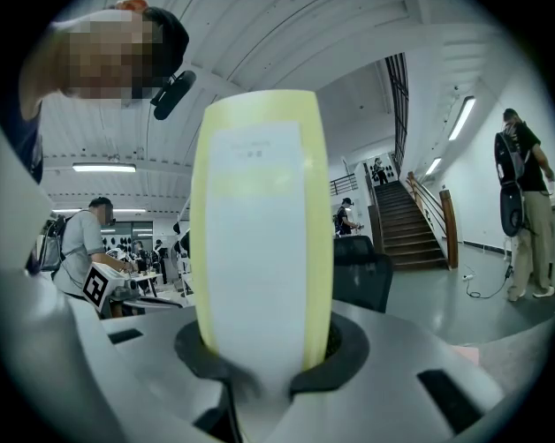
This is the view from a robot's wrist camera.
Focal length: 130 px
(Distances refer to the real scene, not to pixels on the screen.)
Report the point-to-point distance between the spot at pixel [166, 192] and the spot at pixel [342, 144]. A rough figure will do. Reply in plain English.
Between the spot at pixel [166, 192] and the spot at pixel [342, 144], the distance is 7.2m.
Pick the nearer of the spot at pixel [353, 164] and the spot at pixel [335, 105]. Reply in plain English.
Between the spot at pixel [335, 105] and the spot at pixel [353, 164], the nearer to the camera turns out to be the spot at pixel [335, 105].
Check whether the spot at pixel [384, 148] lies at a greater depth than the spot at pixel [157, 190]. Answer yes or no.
Yes.
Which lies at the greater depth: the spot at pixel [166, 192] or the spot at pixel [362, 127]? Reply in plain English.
Of the spot at pixel [166, 192] and the spot at pixel [362, 127], the one with the larger depth is the spot at pixel [362, 127].
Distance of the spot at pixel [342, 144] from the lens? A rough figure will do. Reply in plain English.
The photo places the spot at pixel [342, 144] at a depth of 5.4m.
